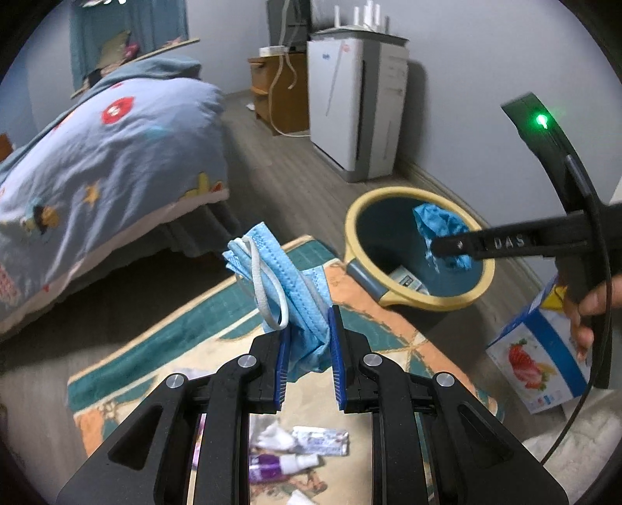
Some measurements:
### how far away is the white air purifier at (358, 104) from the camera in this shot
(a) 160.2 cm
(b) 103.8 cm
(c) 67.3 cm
(c) 67.3 cm

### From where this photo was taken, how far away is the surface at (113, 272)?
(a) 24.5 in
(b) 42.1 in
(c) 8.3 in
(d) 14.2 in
(a) 24.5 in

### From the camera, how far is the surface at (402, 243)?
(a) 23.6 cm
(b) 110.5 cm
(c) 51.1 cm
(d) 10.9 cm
(c) 51.1 cm

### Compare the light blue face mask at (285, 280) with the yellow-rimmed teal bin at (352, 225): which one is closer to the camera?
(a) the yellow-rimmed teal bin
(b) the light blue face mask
(b) the light blue face mask

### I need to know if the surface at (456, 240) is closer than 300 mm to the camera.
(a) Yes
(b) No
(a) Yes

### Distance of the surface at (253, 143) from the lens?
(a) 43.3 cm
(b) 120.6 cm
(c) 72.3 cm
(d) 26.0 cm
(b) 120.6 cm

